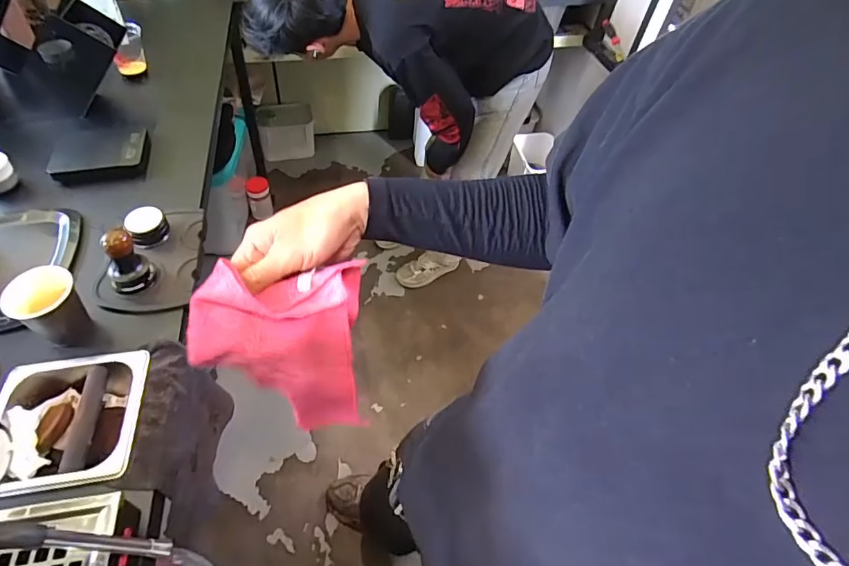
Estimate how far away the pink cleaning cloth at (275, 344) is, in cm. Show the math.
Edge pixels: (186, 344), (352, 344)
True size ~ 15.6 cm
Size in the image = 352 - 186 = 166 px
Focal length ~ 460 px
Depth = focal length * true size / size in the image = 460 * 15.6 / 166 = 43.2 cm
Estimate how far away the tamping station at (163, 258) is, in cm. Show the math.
Edge pixels: (95, 282), (195, 282)
True size ~ 15.4 cm
Size in the image = 195 - 95 = 100 px
Depth = focal length * true size / size in the image = 460 * 15.4 / 100 = 70.8 cm
